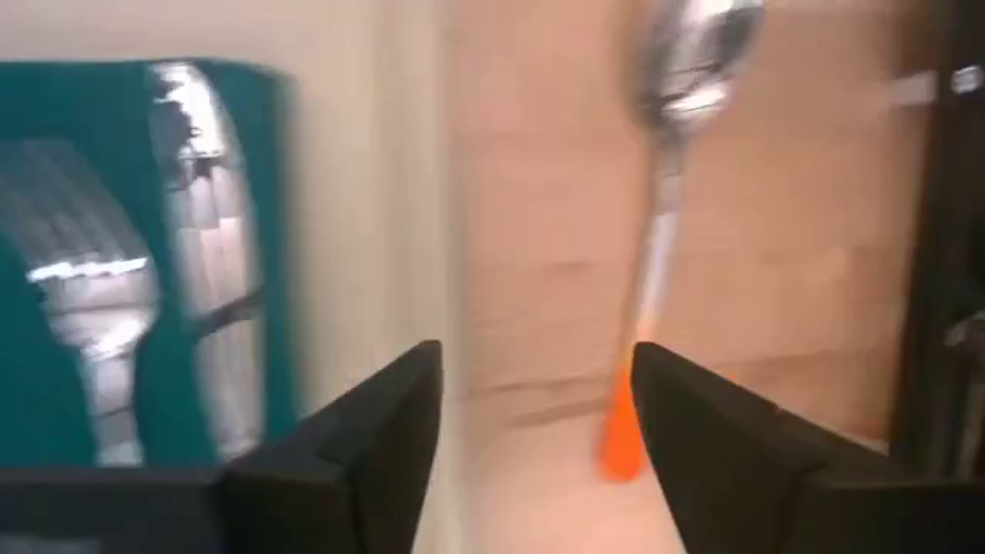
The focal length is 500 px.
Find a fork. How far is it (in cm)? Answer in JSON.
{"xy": [66, 228], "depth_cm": 15.0}
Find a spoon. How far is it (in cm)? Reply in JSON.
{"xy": [696, 46], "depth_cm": 17.4}
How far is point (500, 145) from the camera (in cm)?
17.8
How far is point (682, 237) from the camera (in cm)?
20.0
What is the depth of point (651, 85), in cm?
18.3
